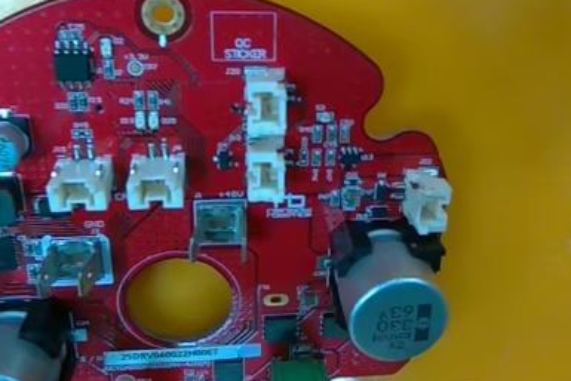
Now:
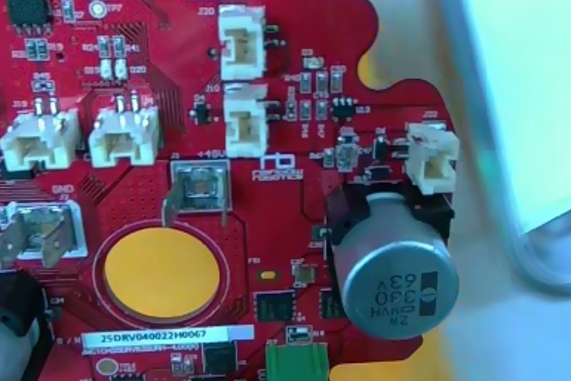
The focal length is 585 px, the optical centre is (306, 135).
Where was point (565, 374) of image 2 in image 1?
out of view
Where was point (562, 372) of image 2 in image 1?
out of view
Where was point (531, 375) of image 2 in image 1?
out of view
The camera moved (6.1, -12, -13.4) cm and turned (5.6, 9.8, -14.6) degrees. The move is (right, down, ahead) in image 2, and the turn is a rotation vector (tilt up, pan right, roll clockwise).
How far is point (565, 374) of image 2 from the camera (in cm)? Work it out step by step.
Match in image 1: out of view, so can't triangulate
Depth ≈ 28.7 cm
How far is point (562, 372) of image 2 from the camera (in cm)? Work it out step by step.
Match in image 1: out of view, so can't triangulate
Depth ≈ 28.7 cm
